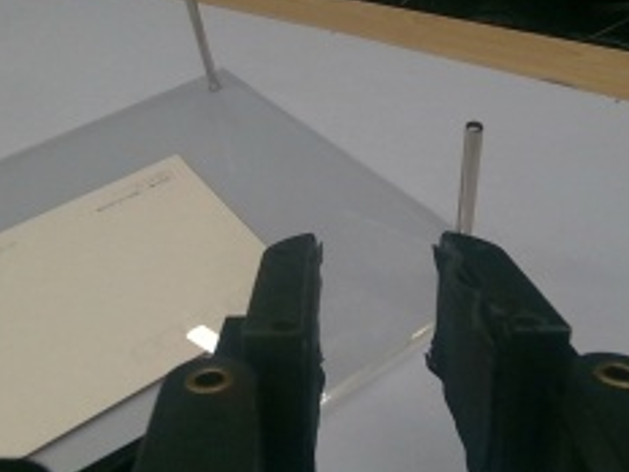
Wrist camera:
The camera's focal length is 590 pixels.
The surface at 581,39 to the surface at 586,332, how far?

1764 millimeters

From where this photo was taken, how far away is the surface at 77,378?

224 millimeters

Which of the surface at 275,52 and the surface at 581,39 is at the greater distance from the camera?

The surface at 581,39

